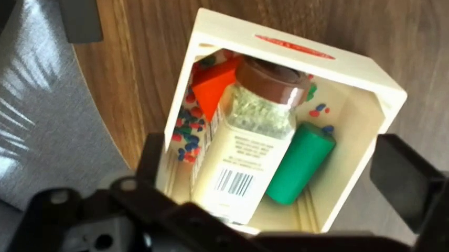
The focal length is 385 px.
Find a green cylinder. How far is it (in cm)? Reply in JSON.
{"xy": [300, 162], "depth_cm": 28.9}
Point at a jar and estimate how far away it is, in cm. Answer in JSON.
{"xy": [245, 147], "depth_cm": 22.9}
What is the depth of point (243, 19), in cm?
27.5
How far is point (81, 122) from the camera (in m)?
1.067
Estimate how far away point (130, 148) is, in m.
0.330
